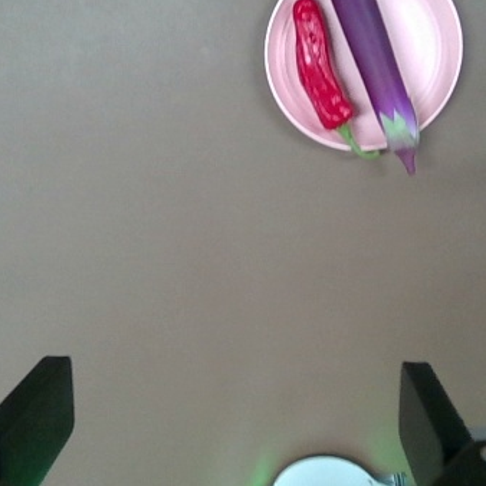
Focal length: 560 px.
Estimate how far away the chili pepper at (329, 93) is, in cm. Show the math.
Physical span ≈ 15.8 cm
Endpoints: (294, 4), (351, 149)
Span in pixels = √((351 - 294)² + (149 - 4)²) = 156 px
Distance = focal length × physical span / span in pixels = 560 × 15.8 / 156 = 56.7 cm
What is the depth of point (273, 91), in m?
0.577
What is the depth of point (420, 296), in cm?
65.1
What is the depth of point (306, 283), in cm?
65.8
